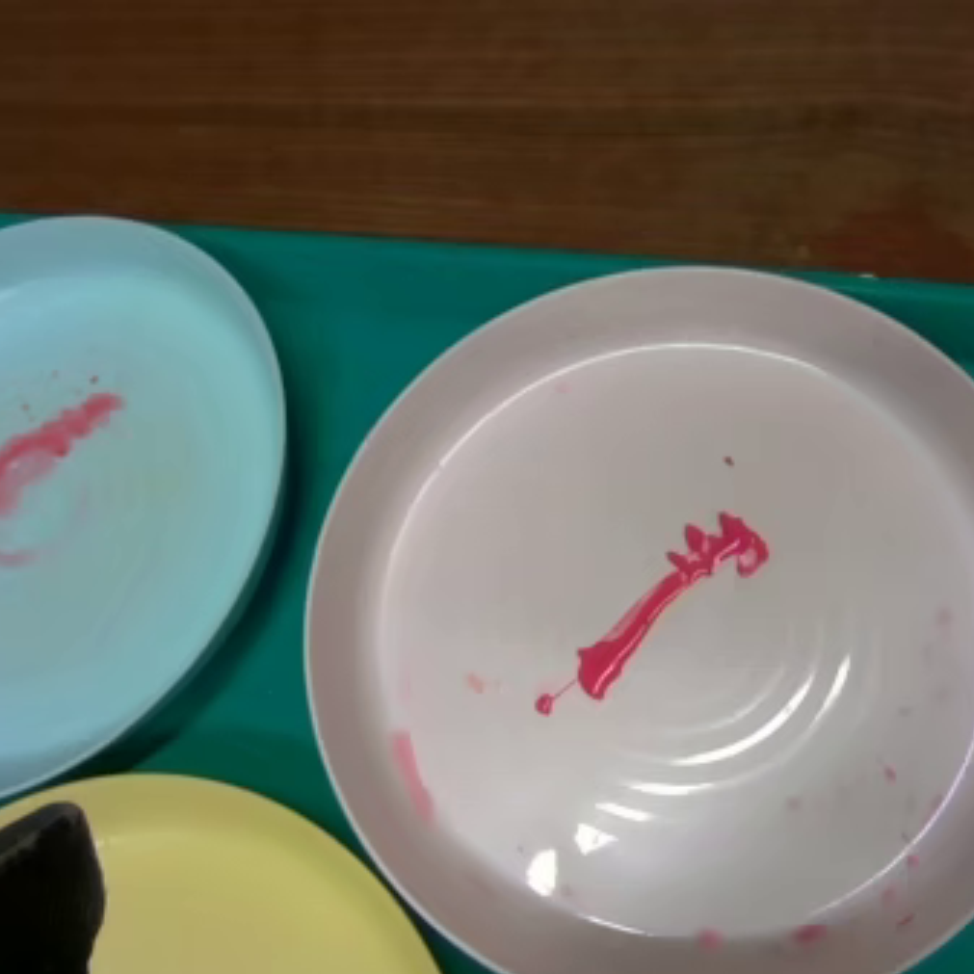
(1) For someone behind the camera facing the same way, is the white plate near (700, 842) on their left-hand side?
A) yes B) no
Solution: B
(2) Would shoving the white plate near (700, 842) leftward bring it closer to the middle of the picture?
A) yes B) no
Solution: A
